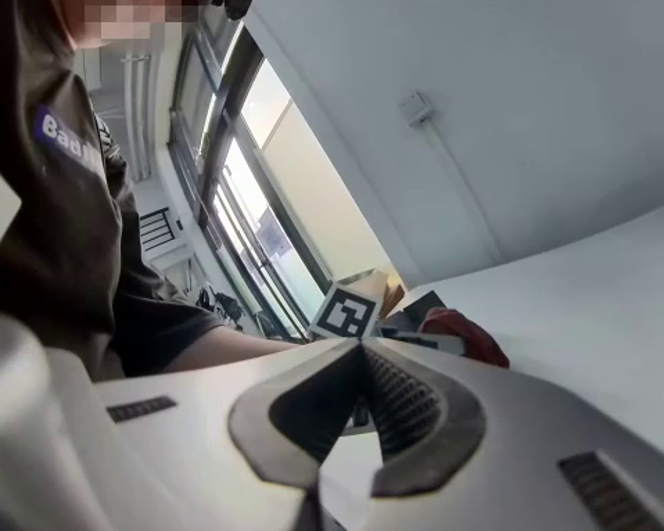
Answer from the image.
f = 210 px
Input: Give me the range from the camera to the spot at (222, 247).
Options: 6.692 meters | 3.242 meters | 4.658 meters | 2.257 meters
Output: 3.242 meters
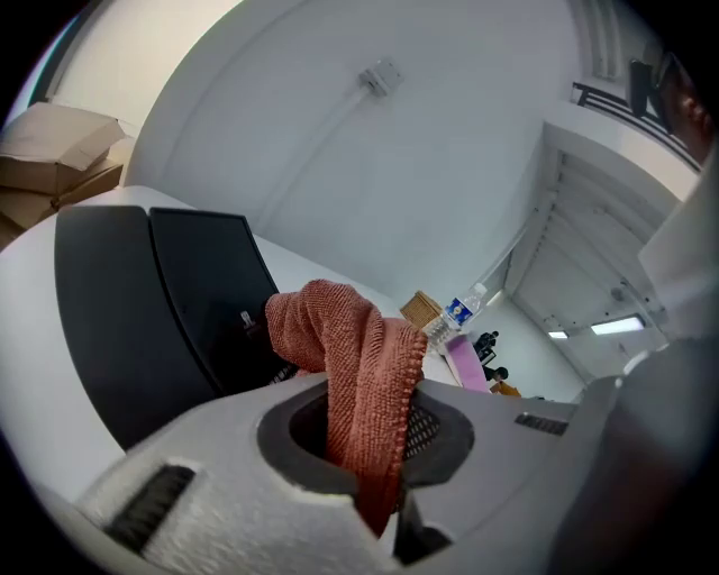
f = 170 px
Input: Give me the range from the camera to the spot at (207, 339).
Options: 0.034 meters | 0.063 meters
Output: 0.063 meters
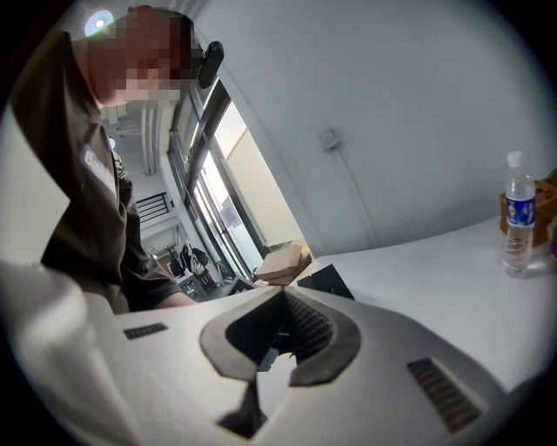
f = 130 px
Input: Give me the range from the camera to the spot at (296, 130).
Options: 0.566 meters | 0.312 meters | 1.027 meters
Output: 0.566 meters
